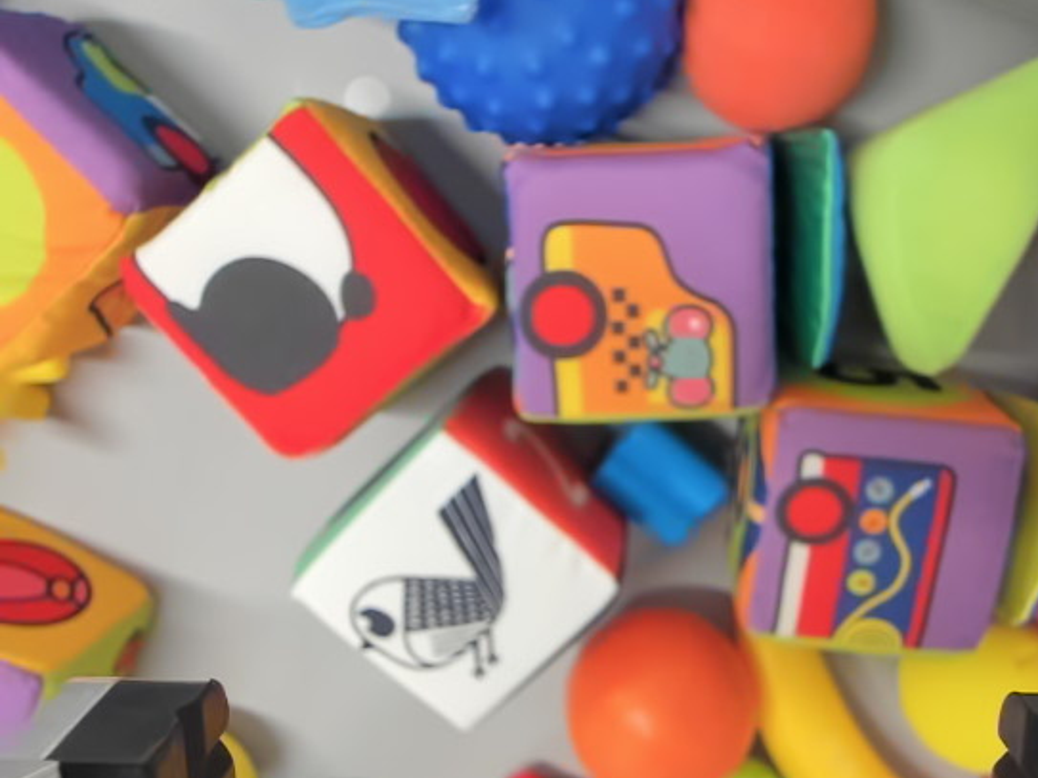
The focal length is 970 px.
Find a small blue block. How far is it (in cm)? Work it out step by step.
Pixel: (660, 480)
Edges: (612, 441), (704, 520)
Size in the image = sqrt((704 - 612)^2 + (520 - 441)^2) = 121 px
Physical size ≈ 4.4 cm
Distance = focal length * physical size / size in the image = 970 * 4.4 / 121 = 35.3 cm
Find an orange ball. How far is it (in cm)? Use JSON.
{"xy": [662, 704], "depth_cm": 34.0}
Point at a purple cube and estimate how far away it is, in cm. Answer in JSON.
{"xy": [876, 528], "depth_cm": 30.0}
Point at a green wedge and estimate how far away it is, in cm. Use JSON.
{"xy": [966, 188], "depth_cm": 27.0}
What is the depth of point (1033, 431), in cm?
32.2
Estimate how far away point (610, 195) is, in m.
0.27
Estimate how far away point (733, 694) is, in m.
0.35
